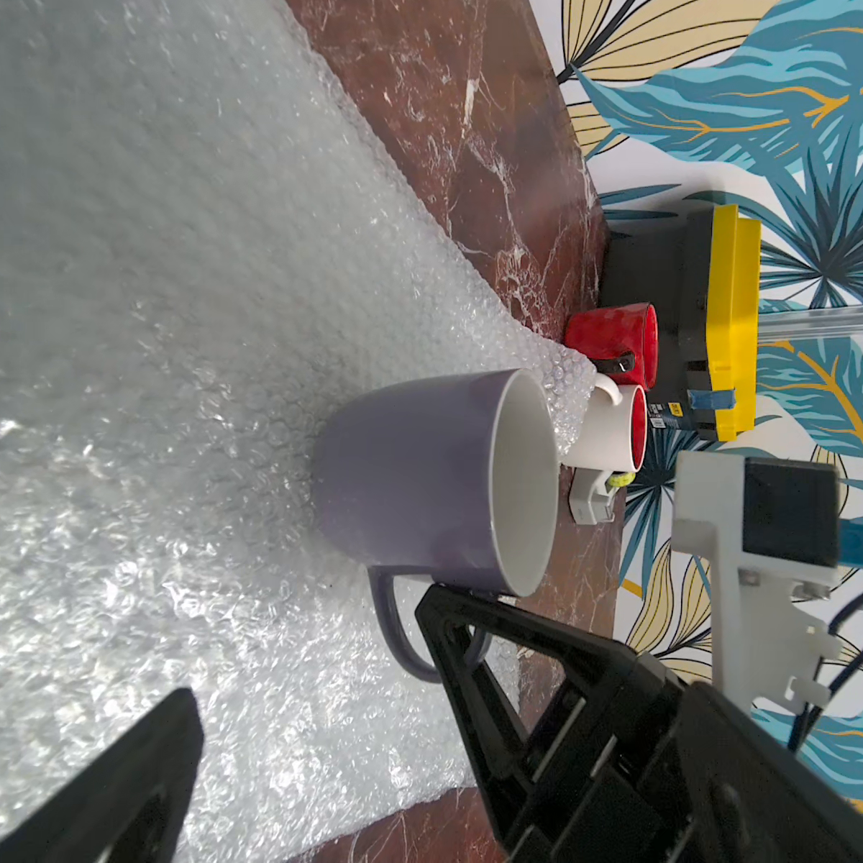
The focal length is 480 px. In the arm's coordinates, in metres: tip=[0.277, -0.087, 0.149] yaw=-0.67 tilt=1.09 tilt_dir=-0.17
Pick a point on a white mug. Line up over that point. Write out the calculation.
White mug: at (610, 444)
Spot straight below the gripper: (127, 592)
Gap right in the image ≈ 0.423 m
Gap up in the image ≈ 0.022 m
Image right, in the arm's axes = (cos(yaw), sin(yaw)) = (cos(-0.67), sin(-0.67)) = (0.784, -0.621)
Image up, in the arm's axes = (-sin(yaw), cos(yaw)) = (0.621, 0.784)
Move = gap right × image right + gap up × image up = 0.423 × (0.784, -0.621) + 0.022 × (0.621, 0.784) = (0.345, -0.245) m
New position = tip + move = (0.277, -0.087) + (0.345, -0.245) = (0.622, -0.332) m
Distance to move = √(0.345² + (-0.245)²) = 0.423 m
Lined up before the move (within 0.02 m)? 0.423 ≥ 0.02, so no
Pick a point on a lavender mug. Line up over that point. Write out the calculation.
Lavender mug: at (434, 459)
Spot straight below the gripper: (127, 592)
Gap right in the image ≈ 0.070 m
Gap up in the image ≈ 0.037 m
Image right, in the arm's axes = (cos(yaw), sin(yaw)) = (cos(-0.67), sin(-0.67)) = (0.784, -0.621)
Image up, in the arm's axes = (-sin(yaw), cos(yaw)) = (0.621, 0.784)
Move = gap right × image right + gap up × image up = 0.070 × (0.784, -0.621) + 0.037 × (0.621, 0.784) = (0.078, -0.014) m
New position = tip + move = (0.277, -0.087) + (0.078, -0.014) = (0.355, -0.101) m
Distance to move = √(0.078² + (-0.014)²) = 0.079 m
Lined up before the move (within 0.02 m)? 0.079 ≥ 0.02, so no
